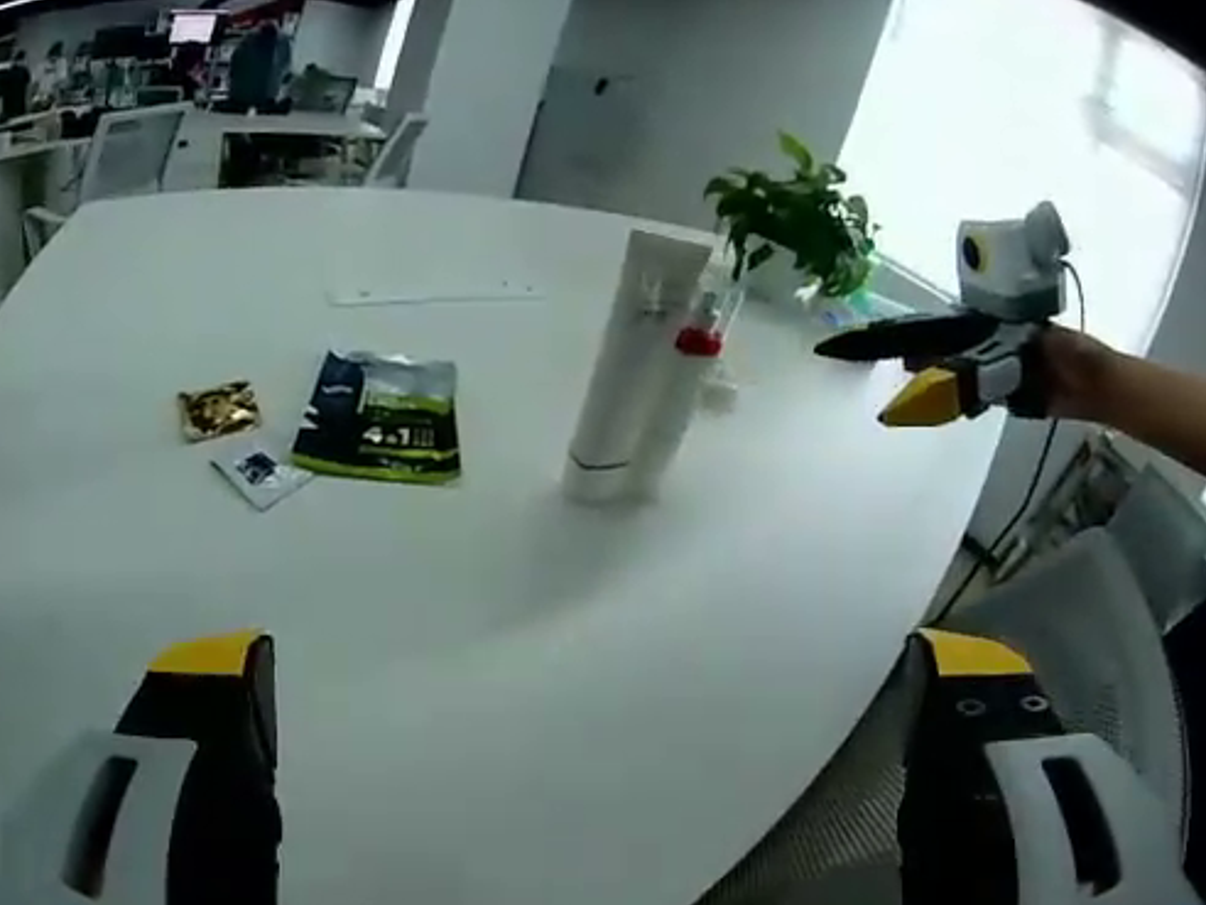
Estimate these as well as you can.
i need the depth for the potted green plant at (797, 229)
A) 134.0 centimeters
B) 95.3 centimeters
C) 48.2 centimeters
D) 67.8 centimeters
B
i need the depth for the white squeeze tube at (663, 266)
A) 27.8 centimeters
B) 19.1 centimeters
A
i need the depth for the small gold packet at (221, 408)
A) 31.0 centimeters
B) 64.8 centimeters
A
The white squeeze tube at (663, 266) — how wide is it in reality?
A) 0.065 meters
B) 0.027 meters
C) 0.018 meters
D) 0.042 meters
D
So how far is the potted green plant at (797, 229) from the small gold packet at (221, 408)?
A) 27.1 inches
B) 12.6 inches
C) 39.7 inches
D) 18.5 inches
C
